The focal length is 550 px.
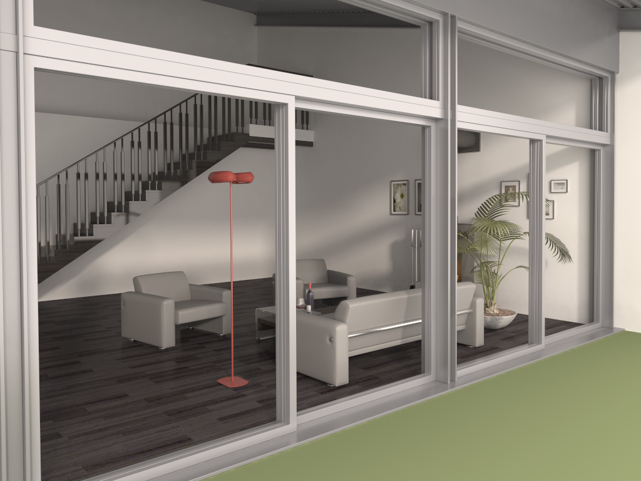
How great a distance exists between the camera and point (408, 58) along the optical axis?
30.0ft

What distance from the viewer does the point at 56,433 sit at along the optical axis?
3693mm

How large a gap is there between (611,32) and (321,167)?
5.69 metres

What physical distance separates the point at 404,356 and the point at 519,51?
3.26 metres

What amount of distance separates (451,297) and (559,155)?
11.7ft

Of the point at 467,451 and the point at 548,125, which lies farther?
the point at 548,125

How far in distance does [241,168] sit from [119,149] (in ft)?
8.11

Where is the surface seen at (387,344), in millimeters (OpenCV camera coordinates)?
(618, 1155, 5096)

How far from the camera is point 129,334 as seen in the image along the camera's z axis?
20.2ft

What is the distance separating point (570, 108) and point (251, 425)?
567 centimetres

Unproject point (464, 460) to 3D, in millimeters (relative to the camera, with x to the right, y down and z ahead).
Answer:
(849, 1423, 3277)

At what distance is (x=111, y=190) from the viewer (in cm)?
953

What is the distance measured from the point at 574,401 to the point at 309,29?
8.88 meters

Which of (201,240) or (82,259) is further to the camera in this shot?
(201,240)

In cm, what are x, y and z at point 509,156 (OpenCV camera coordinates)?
(265, -87, 776)

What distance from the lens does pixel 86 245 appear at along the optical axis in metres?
8.33

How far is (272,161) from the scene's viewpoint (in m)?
11.7

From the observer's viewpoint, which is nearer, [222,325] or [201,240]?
[222,325]

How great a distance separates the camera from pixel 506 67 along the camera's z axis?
25.5ft

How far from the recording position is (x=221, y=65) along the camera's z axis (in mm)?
3250

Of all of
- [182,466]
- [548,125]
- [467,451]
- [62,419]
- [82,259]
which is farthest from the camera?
[82,259]

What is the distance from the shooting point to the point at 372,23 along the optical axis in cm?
975

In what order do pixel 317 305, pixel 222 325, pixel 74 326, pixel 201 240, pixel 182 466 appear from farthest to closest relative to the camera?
pixel 201 240 > pixel 317 305 > pixel 74 326 > pixel 222 325 > pixel 182 466
